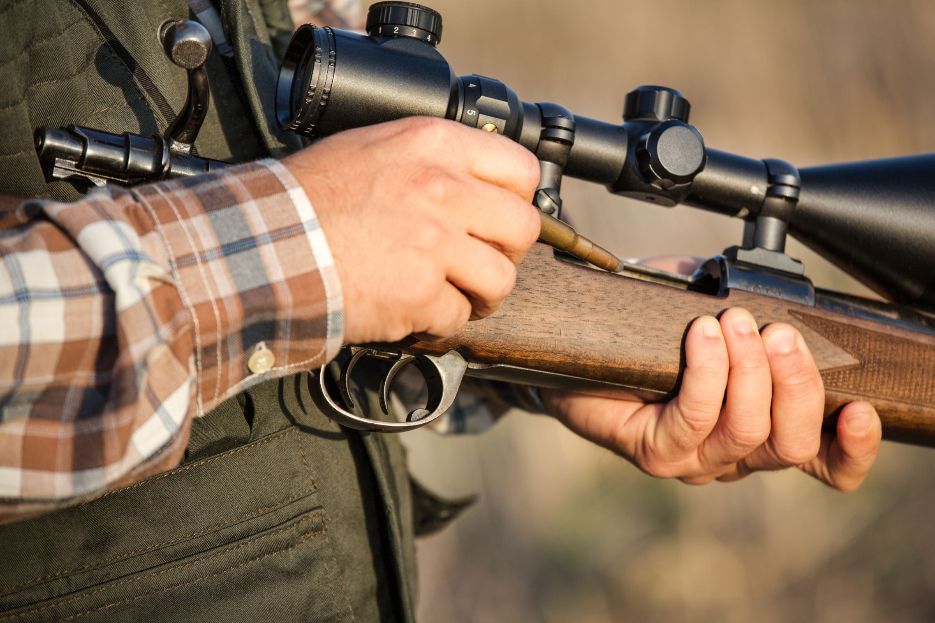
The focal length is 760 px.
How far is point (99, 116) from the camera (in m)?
0.403
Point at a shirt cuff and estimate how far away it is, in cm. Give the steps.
Position in the image: (248, 275)
Opposite edges: (217, 174), (280, 376)
Apparent span = √((280 − 217)² + (376 − 174)²) = 212 px
Real span ≈ 9.0 cm
Distance from the camera = focal length × real span / apparent span = 760 × 9.0 / 212 = 32.3 cm
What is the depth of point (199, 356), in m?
0.315
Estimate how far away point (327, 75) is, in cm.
38.8
